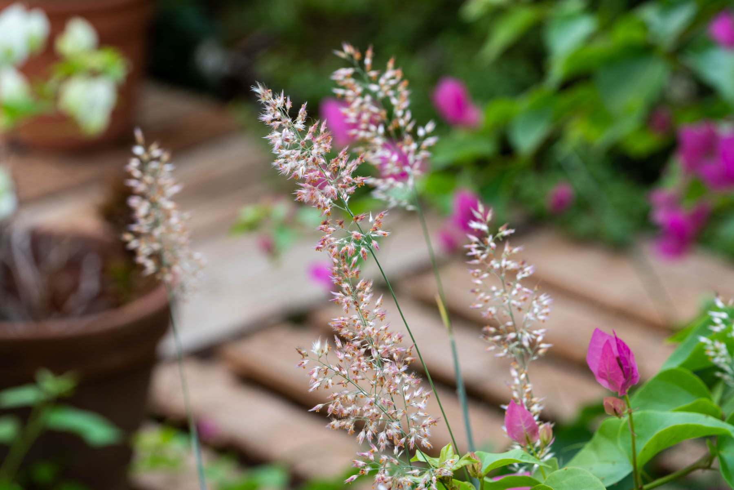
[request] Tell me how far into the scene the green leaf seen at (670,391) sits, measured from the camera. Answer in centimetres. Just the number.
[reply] 66.2
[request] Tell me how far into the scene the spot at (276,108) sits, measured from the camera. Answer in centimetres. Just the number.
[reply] 52.4
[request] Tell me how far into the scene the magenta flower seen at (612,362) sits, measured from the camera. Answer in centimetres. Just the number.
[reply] 55.2
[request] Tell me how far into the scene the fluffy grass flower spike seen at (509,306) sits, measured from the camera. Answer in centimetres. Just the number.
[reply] 57.2
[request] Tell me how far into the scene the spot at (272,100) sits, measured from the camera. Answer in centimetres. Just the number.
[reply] 52.2
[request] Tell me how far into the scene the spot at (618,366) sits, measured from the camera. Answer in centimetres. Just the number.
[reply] 55.3
